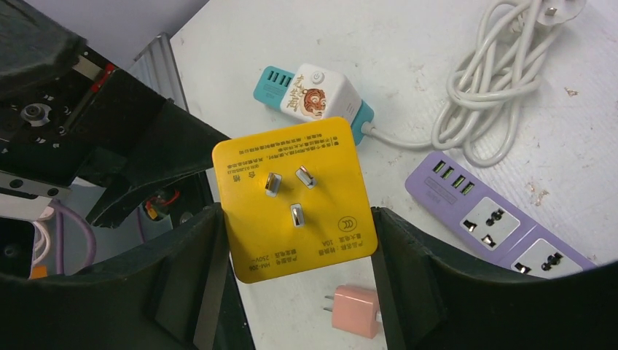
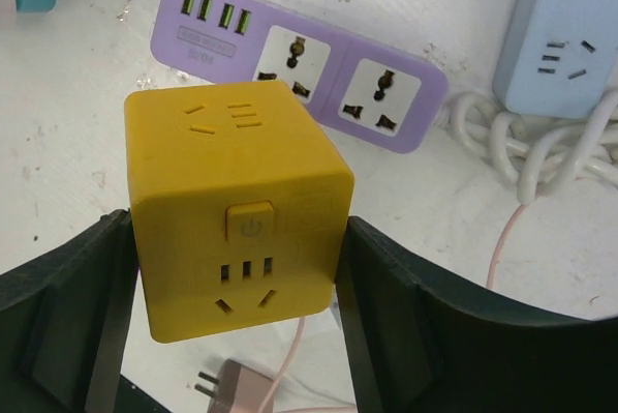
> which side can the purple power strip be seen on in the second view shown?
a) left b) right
a
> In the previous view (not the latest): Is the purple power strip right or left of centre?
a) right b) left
a
